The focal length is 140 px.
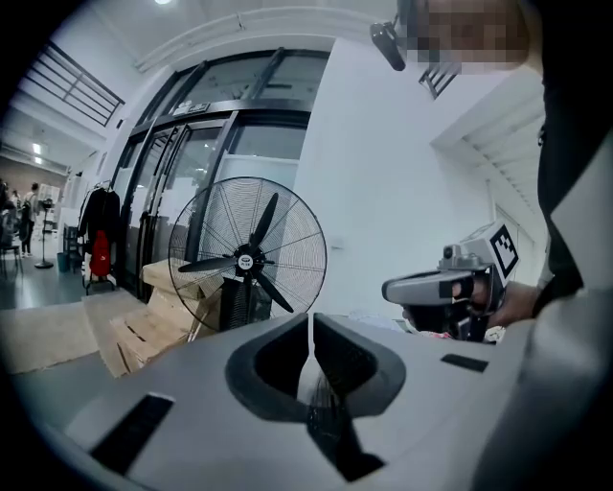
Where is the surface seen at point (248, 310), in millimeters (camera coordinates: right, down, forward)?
(-332, 358, 709)

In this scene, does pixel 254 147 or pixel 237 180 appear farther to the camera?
pixel 254 147

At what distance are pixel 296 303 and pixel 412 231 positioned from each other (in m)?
0.982

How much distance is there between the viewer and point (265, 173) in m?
1.283

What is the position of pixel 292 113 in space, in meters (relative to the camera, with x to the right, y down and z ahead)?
(-0.180, -1.383, 1.207)

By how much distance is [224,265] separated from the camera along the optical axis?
1.911ft

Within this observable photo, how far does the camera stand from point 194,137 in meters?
1.241

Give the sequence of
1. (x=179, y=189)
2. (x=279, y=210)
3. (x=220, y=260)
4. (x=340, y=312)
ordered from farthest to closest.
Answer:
(x=179, y=189), (x=340, y=312), (x=279, y=210), (x=220, y=260)

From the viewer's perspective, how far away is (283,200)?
2.258 ft

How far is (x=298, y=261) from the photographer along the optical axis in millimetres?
761

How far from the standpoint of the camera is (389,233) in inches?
38.00

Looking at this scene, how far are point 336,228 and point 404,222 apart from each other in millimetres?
538

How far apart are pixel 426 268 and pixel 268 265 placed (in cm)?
118.2

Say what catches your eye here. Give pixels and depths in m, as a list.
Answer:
- standing fan (247,261): 0.574 m

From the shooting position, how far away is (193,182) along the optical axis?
4.025 feet

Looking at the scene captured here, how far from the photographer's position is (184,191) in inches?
48.29

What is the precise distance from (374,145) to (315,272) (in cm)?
108.6

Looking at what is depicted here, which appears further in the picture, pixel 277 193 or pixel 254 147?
pixel 254 147
